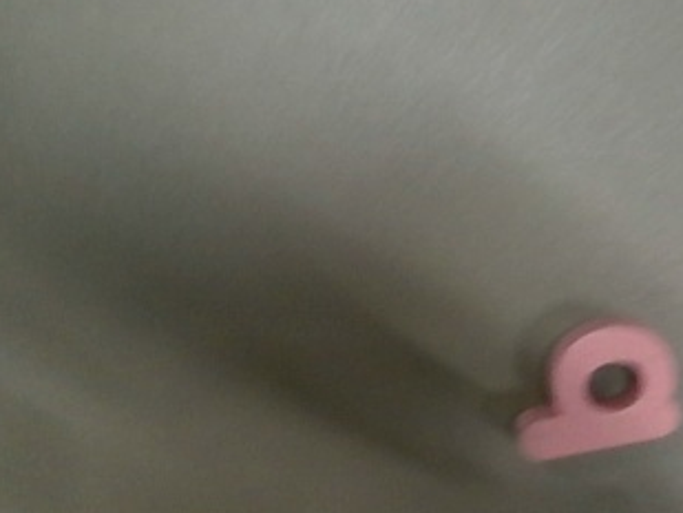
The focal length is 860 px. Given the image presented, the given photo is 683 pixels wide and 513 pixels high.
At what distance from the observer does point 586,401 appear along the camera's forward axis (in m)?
0.17

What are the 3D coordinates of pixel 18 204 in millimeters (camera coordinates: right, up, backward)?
(-60, 10, -174)

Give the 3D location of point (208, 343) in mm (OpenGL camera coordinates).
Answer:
(-26, -17, -177)

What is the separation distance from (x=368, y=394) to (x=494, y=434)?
0.091 ft

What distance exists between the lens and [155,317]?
17.7cm

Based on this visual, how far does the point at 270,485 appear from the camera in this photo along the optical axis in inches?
7.12

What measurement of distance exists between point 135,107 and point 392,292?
6.0cm

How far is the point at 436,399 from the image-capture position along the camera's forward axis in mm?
176

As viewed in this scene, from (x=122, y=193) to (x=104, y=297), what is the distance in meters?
0.02

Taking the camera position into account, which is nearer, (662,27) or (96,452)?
(662,27)

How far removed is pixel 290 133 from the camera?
16.9 centimetres

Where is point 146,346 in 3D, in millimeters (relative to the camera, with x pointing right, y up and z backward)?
(-38, -18, -178)

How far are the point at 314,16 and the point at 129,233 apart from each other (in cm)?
5.5

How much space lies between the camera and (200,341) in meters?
0.18

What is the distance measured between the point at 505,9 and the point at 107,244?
0.09 m

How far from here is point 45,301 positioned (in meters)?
0.18

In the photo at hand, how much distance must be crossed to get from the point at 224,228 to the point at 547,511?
0.294ft

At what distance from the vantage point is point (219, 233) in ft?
0.57

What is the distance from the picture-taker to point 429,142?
168 millimetres
